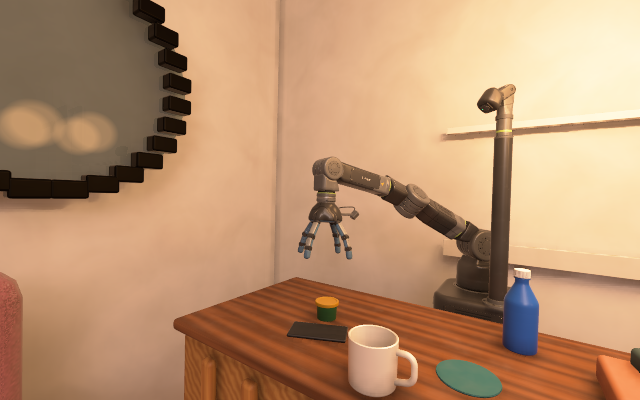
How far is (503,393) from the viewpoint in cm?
51.2

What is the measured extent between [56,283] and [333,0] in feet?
6.942

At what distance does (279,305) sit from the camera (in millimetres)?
888

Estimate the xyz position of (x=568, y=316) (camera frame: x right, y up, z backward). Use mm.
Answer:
(1059, -496, -1256)

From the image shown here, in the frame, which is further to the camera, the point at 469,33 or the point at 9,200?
the point at 469,33

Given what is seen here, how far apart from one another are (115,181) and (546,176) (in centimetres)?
182.7

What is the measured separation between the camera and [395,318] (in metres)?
0.815

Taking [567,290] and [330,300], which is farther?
[567,290]

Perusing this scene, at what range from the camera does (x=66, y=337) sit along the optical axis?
1202mm

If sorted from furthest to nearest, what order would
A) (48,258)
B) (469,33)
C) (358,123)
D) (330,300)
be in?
(358,123), (469,33), (48,258), (330,300)

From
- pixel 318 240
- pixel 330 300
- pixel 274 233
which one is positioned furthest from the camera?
pixel 274 233

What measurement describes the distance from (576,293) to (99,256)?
2.049m

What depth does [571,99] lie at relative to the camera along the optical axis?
4.098ft

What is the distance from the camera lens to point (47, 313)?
1.151 m

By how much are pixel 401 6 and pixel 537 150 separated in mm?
1065

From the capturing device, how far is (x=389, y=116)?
170.1 cm

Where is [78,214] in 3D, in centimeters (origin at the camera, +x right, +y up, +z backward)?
(-100.1, -6.0, -122.2)

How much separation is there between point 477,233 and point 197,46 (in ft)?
5.540

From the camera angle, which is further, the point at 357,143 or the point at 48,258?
the point at 357,143

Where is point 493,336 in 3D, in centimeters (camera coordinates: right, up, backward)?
(42.5, -33.5, -72.3)

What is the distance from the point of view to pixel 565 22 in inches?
49.58

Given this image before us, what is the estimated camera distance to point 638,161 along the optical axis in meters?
1.138

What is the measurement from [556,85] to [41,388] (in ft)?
8.003
